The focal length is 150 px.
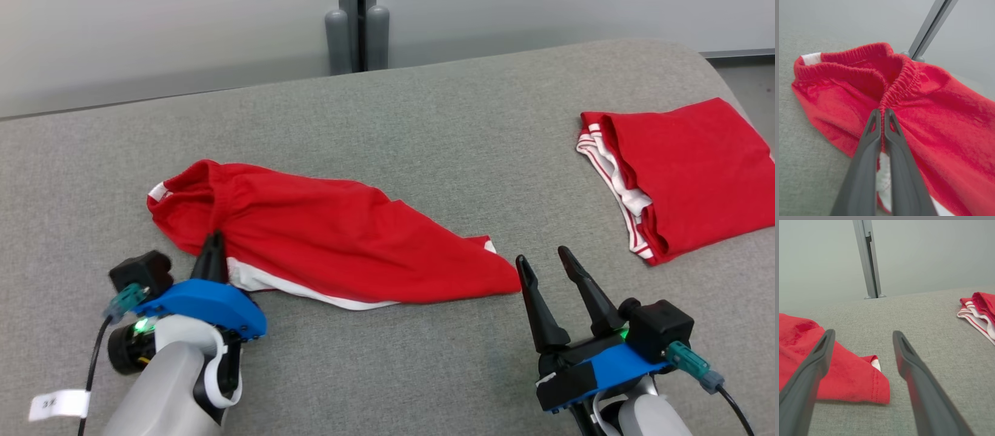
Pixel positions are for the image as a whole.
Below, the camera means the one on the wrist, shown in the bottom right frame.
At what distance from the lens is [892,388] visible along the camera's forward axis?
178mm

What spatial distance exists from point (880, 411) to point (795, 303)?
30.63 inches

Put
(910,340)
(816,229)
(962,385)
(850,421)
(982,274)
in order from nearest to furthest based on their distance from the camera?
1. (850,421)
2. (962,385)
3. (910,340)
4. (816,229)
5. (982,274)

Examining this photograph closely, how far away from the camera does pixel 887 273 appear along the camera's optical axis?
2.094 ft

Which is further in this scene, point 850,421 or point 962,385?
point 962,385

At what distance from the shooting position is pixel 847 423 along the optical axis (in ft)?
0.496

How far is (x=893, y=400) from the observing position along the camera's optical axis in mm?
167

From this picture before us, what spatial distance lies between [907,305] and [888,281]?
354 mm

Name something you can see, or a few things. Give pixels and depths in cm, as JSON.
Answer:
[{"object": "garment", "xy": [854, 382], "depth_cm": 17.0}]

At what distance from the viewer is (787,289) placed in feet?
2.234

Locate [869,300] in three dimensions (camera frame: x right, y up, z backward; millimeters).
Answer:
(-51, 78, -407)

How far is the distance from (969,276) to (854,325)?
56.5 cm

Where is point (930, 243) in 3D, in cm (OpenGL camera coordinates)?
(16.1, 31.9, -56.9)

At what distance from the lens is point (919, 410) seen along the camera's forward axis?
67 millimetres

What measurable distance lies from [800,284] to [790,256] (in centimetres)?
13.2

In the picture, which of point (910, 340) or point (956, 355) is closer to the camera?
point (956, 355)

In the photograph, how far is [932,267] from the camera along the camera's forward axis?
62.2cm

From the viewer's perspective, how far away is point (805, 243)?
563 millimetres
